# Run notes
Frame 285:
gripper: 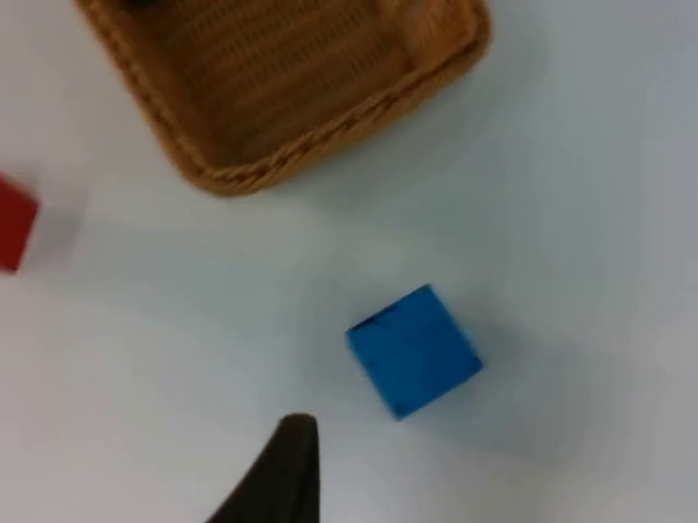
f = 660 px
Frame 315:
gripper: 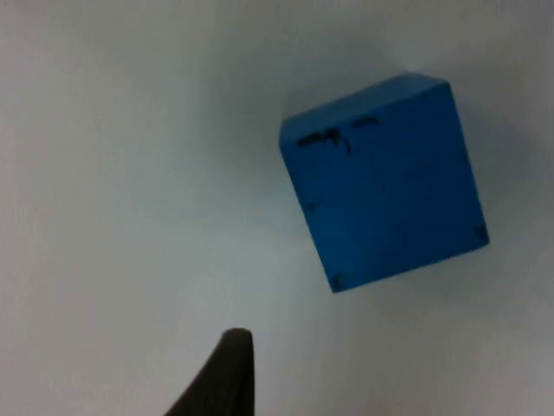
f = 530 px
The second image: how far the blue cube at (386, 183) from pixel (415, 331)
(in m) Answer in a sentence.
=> From the blue cube at (386, 183) to pixel (415, 331) it is 0.095 m.
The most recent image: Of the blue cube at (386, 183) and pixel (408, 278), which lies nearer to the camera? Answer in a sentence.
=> When the blue cube at (386, 183) and pixel (408, 278) are compared by distance to the camera, the closer is the blue cube at (386, 183).
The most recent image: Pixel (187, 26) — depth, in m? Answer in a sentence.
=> Measured from the camera, pixel (187, 26) is 0.186 m away.
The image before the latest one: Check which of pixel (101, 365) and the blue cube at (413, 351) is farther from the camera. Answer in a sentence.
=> Of pixel (101, 365) and the blue cube at (413, 351), the more distant from the viewpoint is pixel (101, 365).
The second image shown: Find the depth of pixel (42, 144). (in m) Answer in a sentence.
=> In camera coordinates, pixel (42, 144) has a depth of 0.202 m.
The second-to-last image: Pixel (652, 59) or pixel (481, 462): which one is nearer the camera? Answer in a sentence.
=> Of pixel (652, 59) and pixel (481, 462), the shallower in depth is pixel (481, 462).
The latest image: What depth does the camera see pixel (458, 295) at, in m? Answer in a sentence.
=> The camera is separated from pixel (458, 295) by 0.216 m.
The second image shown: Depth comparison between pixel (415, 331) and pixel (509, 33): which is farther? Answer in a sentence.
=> Between pixel (509, 33) and pixel (415, 331), the one that lies farther from the camera is pixel (415, 331).
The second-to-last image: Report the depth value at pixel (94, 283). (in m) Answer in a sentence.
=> The depth of pixel (94, 283) is 0.389 m.
